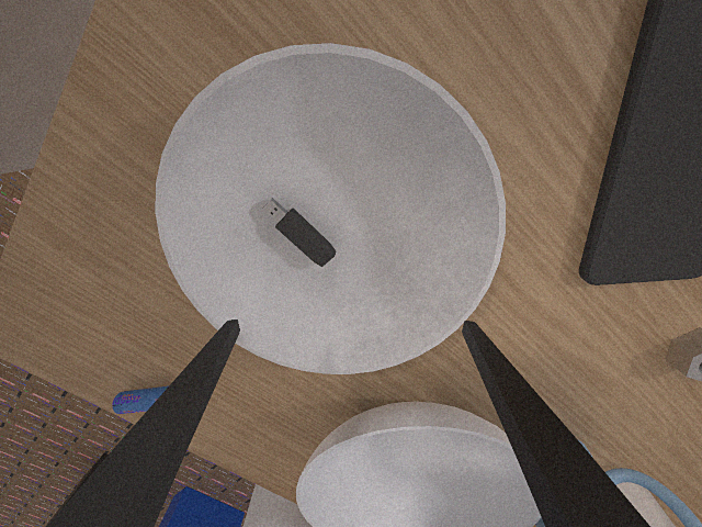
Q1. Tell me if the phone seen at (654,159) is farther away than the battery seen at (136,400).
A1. no

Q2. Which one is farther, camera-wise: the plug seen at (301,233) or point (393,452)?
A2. In this photo, of the plug seen at (301,233) and point (393,452), the more distant one is point (393,452).

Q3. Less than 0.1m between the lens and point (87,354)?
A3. no

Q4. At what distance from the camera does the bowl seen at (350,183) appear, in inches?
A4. The z-distance from the camera to the bowl seen at (350,183) is 6.8in.

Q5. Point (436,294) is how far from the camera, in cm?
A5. Point (436,294) appears at a camera distance of 18.4cm.

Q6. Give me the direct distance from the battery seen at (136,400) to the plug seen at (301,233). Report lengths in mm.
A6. Measured in 3D, the distance from the battery seen at (136,400) to the plug seen at (301,233) is 213mm.

